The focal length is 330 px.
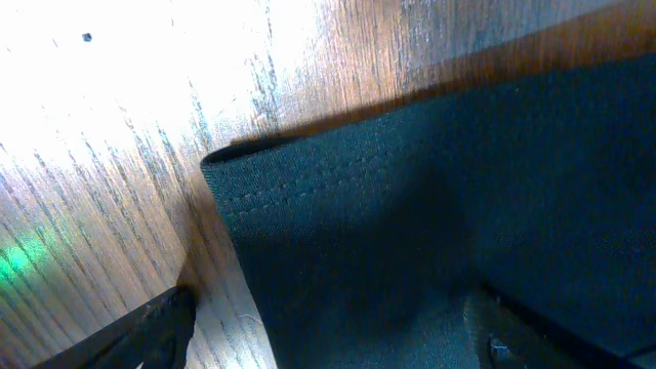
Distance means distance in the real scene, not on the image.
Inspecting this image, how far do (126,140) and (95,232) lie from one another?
0.096ft

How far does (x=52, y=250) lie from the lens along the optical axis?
8.7cm

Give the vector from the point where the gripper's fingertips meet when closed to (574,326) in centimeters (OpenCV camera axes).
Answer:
(7.2, 0.7, 0.0)

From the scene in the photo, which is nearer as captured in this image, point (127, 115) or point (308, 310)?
point (127, 115)

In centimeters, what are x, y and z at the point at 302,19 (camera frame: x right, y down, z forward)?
(-0.5, -3.0, 6.1)

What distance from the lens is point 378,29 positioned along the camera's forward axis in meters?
0.061

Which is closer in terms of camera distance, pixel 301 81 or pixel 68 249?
pixel 301 81

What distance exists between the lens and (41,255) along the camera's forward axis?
0.088 meters

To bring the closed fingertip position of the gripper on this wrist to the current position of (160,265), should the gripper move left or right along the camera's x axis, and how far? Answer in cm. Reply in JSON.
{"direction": "left", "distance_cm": 4.5}

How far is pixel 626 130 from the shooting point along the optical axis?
0.071 m

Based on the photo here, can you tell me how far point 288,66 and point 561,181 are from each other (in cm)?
6.6

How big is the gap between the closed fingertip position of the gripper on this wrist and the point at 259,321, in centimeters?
2.2

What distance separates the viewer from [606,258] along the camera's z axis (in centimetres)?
8.4

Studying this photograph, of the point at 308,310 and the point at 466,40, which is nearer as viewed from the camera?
the point at 466,40

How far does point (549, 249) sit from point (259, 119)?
76 millimetres

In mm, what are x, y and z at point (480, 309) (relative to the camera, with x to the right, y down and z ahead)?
(40, 33, 88)

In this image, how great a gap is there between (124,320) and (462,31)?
89 mm

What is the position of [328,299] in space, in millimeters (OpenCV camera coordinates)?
(-1, 30, 88)

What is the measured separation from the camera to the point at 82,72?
65mm

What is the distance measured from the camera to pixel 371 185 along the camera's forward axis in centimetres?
7.4

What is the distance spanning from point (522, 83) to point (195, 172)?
72 mm

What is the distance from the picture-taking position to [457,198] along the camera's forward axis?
7.6cm

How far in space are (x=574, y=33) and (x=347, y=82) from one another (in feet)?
0.141

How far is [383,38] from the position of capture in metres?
0.062
